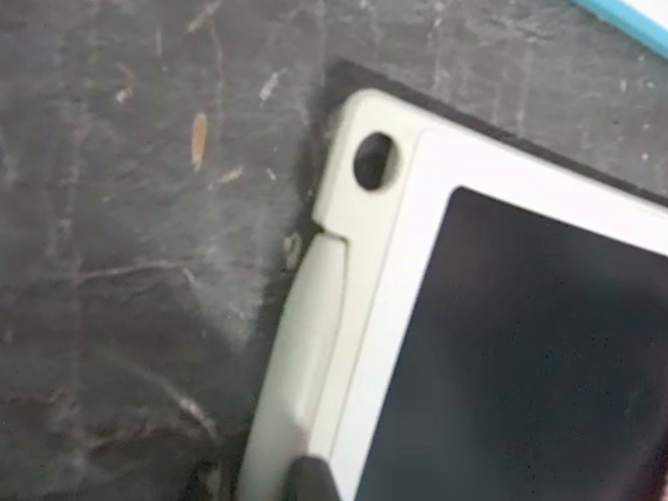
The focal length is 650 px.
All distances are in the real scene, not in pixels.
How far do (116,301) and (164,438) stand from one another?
0.020 m

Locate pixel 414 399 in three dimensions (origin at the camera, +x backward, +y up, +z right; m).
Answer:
(-0.107, -0.020, 0.011)

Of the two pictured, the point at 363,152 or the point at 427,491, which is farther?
the point at 427,491

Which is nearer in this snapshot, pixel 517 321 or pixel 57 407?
pixel 57 407

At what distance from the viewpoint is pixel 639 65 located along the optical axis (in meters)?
0.117

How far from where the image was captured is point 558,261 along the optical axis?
0.116 meters

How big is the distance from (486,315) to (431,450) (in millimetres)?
22

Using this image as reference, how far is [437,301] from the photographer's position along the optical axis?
0.104 meters

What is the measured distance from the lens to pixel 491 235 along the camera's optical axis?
10.5 cm

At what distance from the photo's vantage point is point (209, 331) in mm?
90

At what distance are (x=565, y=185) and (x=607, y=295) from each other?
0.024 meters

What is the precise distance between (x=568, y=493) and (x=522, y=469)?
1.3 centimetres

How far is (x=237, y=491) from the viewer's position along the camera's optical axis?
0.321ft

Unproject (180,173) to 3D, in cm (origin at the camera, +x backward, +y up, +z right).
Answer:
(-8.2, 0.9, -2.0)

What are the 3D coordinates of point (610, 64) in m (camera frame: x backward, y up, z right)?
(-0.113, 0.030, 0.046)

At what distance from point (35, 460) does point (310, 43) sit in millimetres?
61

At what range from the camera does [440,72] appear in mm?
97

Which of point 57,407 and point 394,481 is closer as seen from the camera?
point 57,407

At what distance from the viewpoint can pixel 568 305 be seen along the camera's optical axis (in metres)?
0.120

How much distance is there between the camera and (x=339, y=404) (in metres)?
0.099

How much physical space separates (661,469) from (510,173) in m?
0.074
